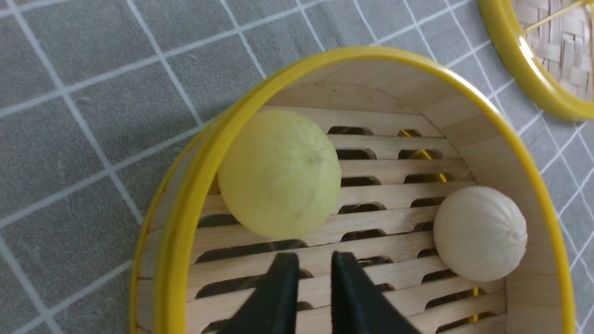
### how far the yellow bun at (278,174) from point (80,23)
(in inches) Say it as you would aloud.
five inches

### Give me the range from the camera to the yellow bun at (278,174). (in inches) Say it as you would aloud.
six inches

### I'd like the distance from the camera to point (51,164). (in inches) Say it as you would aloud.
seven inches

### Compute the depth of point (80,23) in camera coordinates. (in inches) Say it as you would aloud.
seven inches

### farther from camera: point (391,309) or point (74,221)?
point (74,221)

